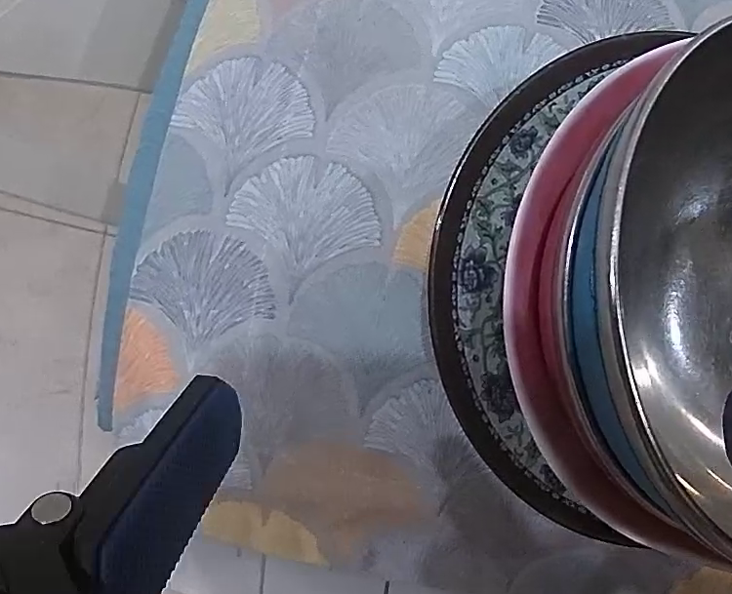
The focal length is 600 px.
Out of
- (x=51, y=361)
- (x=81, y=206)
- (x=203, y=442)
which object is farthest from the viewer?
(x=51, y=361)

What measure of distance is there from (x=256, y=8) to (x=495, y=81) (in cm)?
9.5

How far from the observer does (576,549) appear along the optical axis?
198mm

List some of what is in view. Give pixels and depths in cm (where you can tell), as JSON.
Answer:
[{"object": "blue-patterned plate", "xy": [483, 244], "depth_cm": 18.2}, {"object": "red bowl", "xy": [538, 264]}, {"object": "blue bowl", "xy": [589, 283]}]

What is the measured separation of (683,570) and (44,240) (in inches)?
44.51

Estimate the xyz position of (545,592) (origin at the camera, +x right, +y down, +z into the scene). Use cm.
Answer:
(6.2, 11.4, 20.0)

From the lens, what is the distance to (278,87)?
20.6 cm

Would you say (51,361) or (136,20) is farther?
(51,361)

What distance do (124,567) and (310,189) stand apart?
15.1cm

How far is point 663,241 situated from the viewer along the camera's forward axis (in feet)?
0.465

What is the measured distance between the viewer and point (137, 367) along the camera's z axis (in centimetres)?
20.9

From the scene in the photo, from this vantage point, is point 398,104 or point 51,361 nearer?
point 398,104

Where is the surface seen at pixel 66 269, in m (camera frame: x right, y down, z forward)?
(-0.560, -0.033, 1.021)

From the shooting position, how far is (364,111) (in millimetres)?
203

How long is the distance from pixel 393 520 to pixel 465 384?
6.2 cm

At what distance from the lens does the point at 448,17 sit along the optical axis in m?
0.201

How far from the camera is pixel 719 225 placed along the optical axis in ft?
0.456

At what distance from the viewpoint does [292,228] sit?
20.6cm
